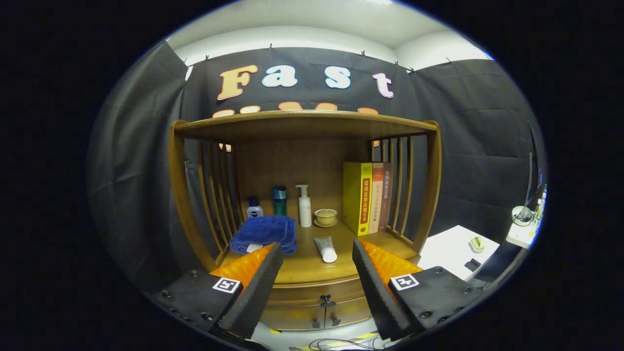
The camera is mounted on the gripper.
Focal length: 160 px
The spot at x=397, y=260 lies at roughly 0.095 m from the camera.
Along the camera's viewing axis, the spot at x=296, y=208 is 0.658 m out.
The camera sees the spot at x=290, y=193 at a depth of 0.644 m.
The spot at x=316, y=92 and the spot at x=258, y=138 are 0.769 m apart.
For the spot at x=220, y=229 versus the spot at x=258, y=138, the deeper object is the spot at x=258, y=138.
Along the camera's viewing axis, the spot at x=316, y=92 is 0.969 m out.
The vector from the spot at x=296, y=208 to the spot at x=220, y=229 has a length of 0.328 m.
